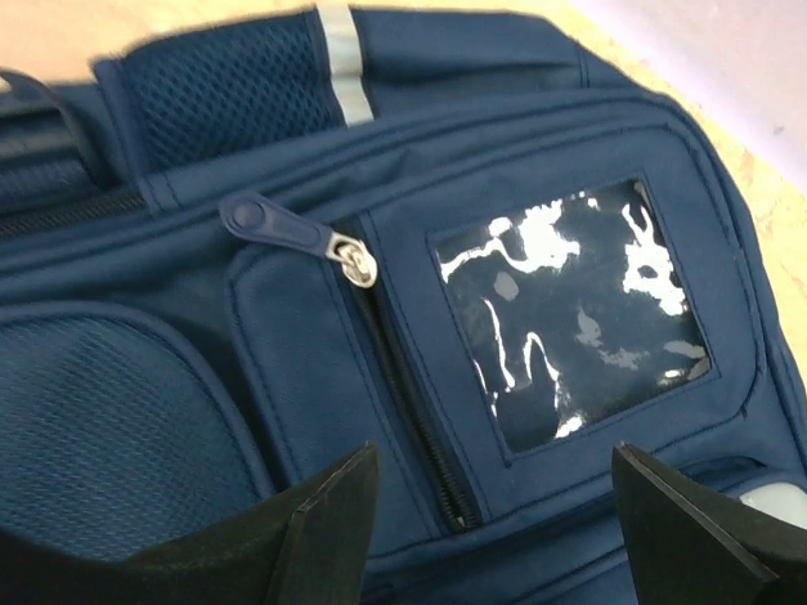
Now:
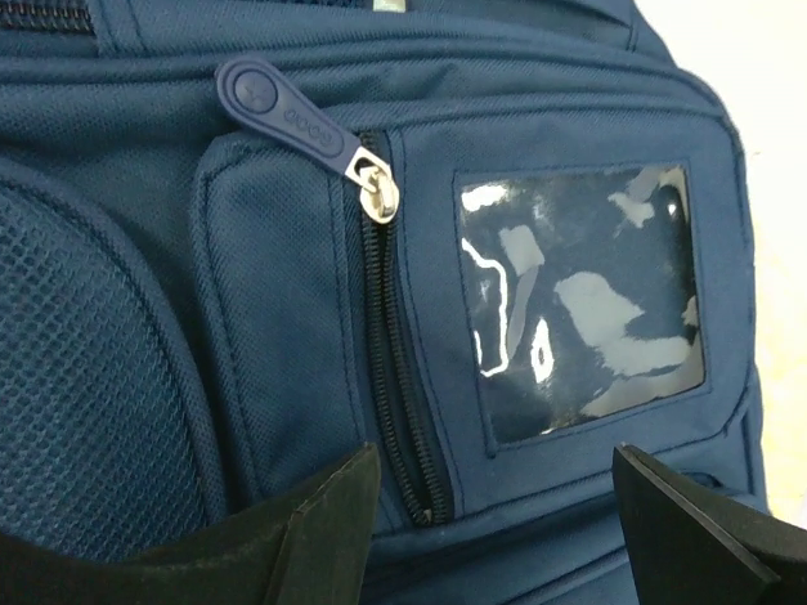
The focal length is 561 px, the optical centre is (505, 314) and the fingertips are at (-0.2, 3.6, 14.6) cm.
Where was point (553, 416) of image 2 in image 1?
[562, 422]
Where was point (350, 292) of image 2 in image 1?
[361, 345]
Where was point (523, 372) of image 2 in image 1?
[527, 388]
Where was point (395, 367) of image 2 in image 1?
[408, 400]
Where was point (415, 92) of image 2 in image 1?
[382, 178]
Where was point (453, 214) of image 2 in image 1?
[433, 267]
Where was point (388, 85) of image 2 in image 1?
[360, 179]
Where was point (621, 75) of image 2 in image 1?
[563, 113]
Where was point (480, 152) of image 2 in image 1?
[441, 213]
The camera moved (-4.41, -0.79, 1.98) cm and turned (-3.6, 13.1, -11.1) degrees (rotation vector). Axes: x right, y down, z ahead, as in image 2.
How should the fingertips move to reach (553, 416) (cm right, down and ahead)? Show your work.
In image 1: (562, 422)
Lens distortion: small
Without the rotation = (562, 422) rotated by (3.6, -13.1, 11.1) degrees = (416, 383)
Parallax in x = 416 - 553 = -137 px
Pixels from centre = 416 - 505 = -89 px
Depth = (focal length * move right - pixels from centre * move ahead) / parallax = (561 * (-4.41) - (-89) * 1.98) / (-137) = (-2474.01 - (-176.22)) / (-137) = -2297.79 / (-137) = 16.8 cm
Right of the camera = (x - centre x) * depth / focal length = (553 - 505) * 16.8 / 561 = 1.4 cm
Down from the camera = (y - centre y) * depth / focal length = (416 - 314) * 16.8 / 561 = 3.1 cm
From the fingertips = (right, down, depth) - fingertips = (1.4, 3.1, 16.8) - (-0.2, 3.6, 14.6) = (1.6, -0.5, 2.2) cm
Between the fingers? no
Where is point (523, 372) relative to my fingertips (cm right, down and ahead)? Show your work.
In image 1: (527, 388)
Lens distortion: small
Without the rotation = (527, 388) rotated by (3.6, -13.1, 11.1) degrees = (387, 344)
Parallax in x = 387 - 523 = -136 px
Pixels from centre = 387 - 505 = -118 px
Depth = (focal length * move right - pixels from centre * move ahead) / parallax = (561 * (-4.41) - (-118) * 1.98) / (-136) = (-2474.01 - (-233.64)) / (-136) = -2240.37 / (-136) = 16.5 cm
Right of the camera = (x - centre x) * depth / focal length = (523 - 505) * 16.5 / 561 = 0.5 cm
Down from the camera = (y - centre y) * depth / focal length = (372 - 314) * 16.5 / 561 = 1.7 cm
From the fingertips = (right, down, depth) - fingertips = (0.5, 1.7, 16.5) - (-0.2, 3.6, 14.6) = (0.7, -1.9, 1.9) cm
Between the fingers? no
